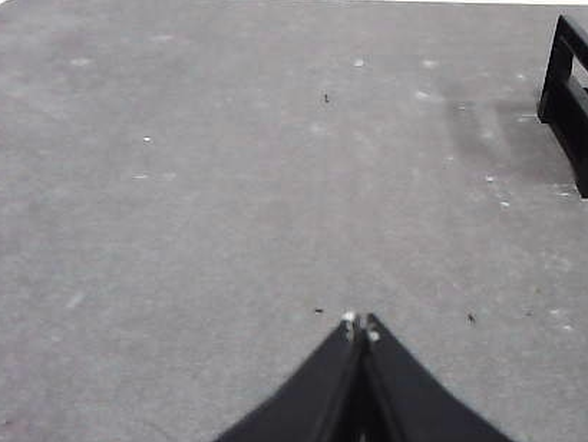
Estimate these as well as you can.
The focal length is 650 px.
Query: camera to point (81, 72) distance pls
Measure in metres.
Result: about 0.553 metres
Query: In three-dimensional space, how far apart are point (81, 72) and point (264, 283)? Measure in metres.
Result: about 0.315 metres
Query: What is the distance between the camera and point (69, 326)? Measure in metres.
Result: about 0.308 metres
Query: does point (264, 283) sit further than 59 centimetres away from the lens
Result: no
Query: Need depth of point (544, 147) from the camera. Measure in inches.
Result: about 17.4 inches
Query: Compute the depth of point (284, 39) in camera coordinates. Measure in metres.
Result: about 0.628 metres
